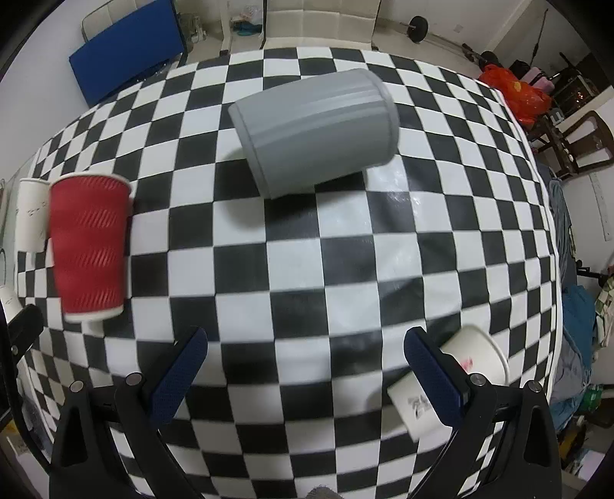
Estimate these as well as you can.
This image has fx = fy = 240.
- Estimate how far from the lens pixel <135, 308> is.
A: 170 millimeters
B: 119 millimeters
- A
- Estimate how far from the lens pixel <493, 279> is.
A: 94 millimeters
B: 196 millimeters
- B
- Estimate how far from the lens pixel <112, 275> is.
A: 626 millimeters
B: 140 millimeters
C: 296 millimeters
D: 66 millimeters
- B
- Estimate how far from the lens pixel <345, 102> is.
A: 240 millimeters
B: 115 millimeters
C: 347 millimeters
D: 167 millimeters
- B
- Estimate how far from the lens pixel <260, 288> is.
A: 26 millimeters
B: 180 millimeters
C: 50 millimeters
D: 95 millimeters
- B
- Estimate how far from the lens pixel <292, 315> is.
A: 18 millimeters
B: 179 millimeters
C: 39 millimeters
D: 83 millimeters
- B
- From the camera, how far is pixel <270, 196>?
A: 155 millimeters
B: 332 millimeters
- A
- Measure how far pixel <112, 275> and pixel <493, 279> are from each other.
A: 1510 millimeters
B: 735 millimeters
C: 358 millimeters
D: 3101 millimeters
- C
